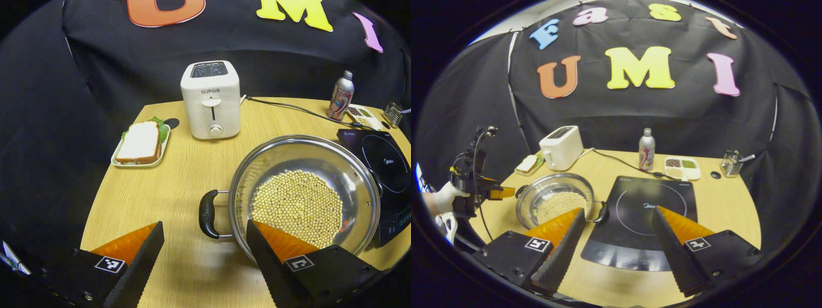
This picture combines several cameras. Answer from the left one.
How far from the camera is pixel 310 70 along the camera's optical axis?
479 millimetres

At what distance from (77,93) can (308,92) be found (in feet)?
3.266

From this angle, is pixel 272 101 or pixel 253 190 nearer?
pixel 253 190

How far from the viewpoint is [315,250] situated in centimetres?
7.1

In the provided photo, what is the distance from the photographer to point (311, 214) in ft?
0.732

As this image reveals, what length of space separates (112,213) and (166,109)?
0.431 m

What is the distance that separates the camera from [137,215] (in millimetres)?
275

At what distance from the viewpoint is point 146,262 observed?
0.086 m

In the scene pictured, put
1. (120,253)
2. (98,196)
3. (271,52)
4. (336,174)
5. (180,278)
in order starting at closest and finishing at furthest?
1. (120,253)
2. (180,278)
3. (336,174)
4. (98,196)
5. (271,52)

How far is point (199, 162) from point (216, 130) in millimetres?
90

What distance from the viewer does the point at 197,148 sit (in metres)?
0.391

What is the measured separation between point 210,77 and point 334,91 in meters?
0.402

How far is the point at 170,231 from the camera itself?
0.814 ft

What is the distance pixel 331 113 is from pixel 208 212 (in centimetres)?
52.5

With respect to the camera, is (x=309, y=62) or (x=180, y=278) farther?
(x=309, y=62)

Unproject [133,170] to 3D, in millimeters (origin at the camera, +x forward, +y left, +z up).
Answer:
(362, 171, -44)

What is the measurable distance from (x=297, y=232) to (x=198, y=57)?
2.045ft

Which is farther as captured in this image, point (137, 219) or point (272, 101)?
point (272, 101)

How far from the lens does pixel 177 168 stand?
0.351 metres

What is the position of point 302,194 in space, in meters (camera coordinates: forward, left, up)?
(0.253, -0.176, -0.084)

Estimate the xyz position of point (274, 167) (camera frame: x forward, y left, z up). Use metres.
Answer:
(0.283, -0.127, -0.029)

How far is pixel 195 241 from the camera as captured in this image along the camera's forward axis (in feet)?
0.758

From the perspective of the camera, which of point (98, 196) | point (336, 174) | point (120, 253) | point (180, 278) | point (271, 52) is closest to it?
point (120, 253)
